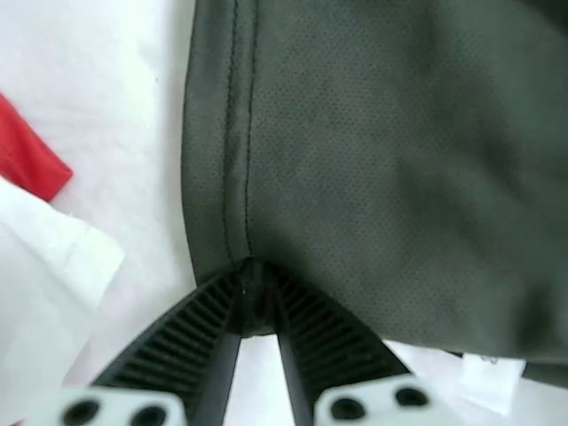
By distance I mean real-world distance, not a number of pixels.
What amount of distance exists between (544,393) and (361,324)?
7.8cm

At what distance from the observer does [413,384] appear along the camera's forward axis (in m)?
0.078

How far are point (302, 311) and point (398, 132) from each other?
0.060 m

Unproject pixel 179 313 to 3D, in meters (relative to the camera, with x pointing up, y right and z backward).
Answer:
(-0.025, -0.026, -0.100)

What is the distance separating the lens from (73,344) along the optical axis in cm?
12.0

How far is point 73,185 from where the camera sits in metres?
0.130

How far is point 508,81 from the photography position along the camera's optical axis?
0.381 ft

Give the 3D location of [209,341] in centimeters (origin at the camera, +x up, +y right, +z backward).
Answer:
(-3.0, -1.8, -9.4)

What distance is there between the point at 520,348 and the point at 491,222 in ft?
0.126

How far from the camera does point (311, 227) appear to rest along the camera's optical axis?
0.120 metres

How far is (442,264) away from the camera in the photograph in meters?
0.117

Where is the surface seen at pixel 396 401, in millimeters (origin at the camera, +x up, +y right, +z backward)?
(-35, 21, -74)

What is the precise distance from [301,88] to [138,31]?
0.055 meters

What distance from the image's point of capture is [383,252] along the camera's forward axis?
0.389 ft

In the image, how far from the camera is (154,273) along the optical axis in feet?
0.429

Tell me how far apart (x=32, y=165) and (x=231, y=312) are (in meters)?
0.078

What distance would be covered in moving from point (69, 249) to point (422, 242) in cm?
10.4

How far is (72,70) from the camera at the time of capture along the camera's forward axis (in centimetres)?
12.8
